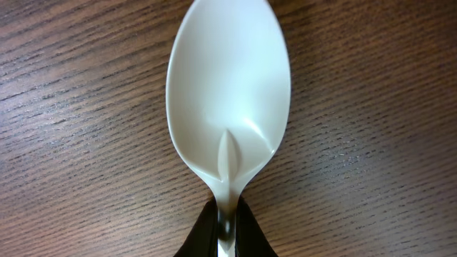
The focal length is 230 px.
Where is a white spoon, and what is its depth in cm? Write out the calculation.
Pixel: (227, 89)
Opposite edges: (169, 128), (284, 128)
Size in pixels = 284 − 169 = 115 px
Physical size ≈ 4.0 cm
Distance = focal length × physical size ÷ size in pixels = 230 × 4.0 ÷ 115 = 8.0 cm
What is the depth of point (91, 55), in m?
0.075
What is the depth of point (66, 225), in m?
0.099
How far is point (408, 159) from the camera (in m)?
0.089
